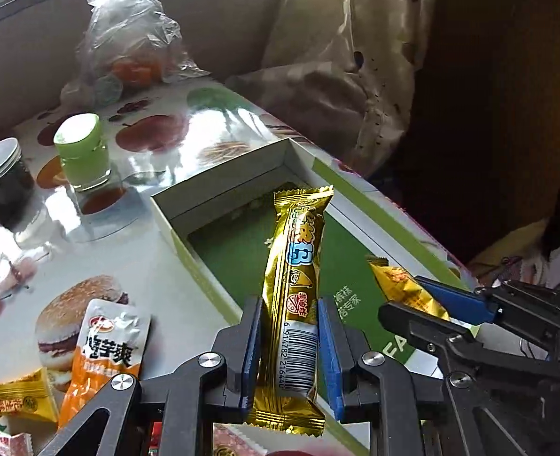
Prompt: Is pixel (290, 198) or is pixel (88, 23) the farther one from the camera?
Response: pixel (88, 23)

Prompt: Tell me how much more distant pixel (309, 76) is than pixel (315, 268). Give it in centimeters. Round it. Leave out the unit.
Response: 42

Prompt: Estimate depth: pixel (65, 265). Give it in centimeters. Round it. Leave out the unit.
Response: 19

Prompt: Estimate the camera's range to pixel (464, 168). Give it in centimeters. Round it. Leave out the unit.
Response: 76

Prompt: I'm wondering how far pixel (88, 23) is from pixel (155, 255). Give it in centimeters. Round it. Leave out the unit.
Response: 46

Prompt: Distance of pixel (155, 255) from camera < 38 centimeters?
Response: yes

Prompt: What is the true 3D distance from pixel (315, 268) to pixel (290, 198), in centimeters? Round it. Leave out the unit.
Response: 5

